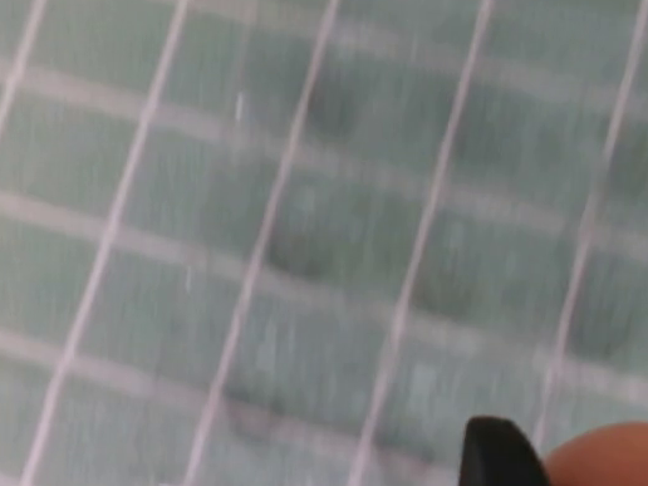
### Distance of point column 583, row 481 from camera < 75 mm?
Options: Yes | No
No

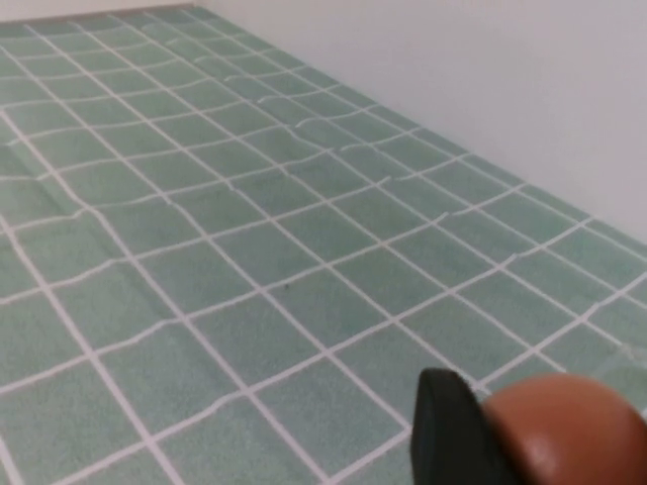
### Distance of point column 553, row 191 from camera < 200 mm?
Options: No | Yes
No

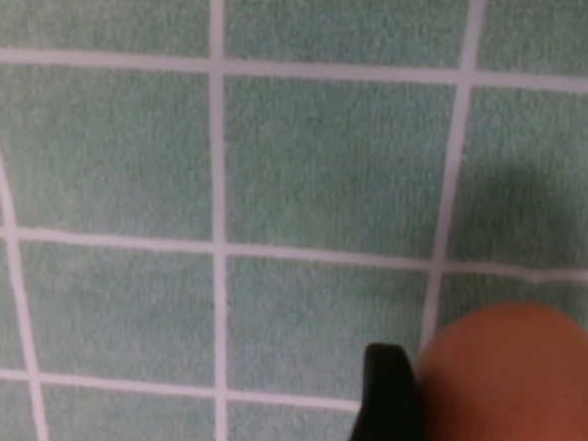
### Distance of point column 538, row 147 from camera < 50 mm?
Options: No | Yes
No

